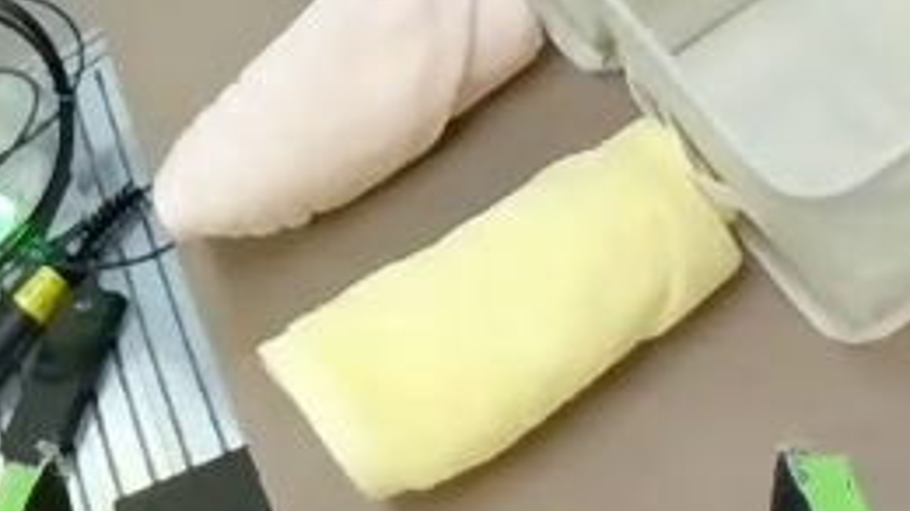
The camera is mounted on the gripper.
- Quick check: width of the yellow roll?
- Something like 0.098 metres.
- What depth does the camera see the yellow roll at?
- Maybe 0.574 metres.
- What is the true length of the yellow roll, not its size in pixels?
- Looks like 0.210 metres.
